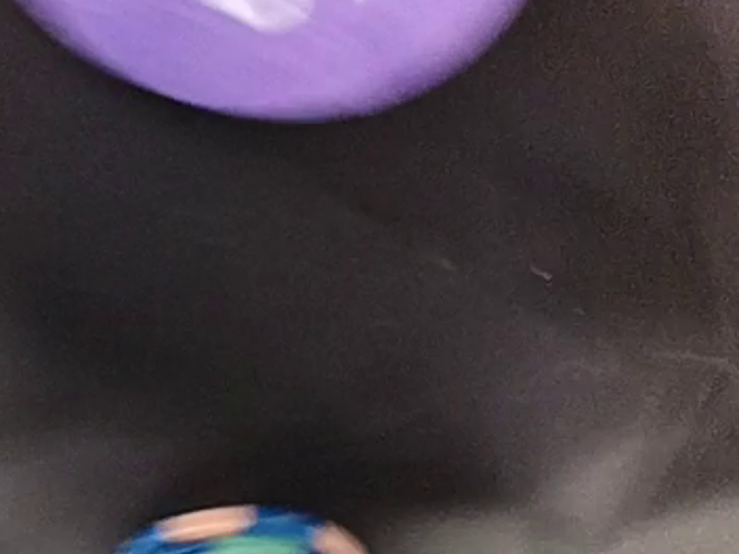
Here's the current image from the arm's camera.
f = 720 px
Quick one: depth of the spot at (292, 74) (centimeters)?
About 6.6cm.
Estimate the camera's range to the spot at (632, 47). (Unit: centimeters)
About 7.5cm from the camera.
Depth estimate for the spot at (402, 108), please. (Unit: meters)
Estimated at 0.073m.
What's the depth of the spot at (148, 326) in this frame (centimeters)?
It's 7.9cm away.
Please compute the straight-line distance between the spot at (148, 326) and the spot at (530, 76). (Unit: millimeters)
Estimated: 51mm.
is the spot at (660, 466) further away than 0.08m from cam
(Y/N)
Y
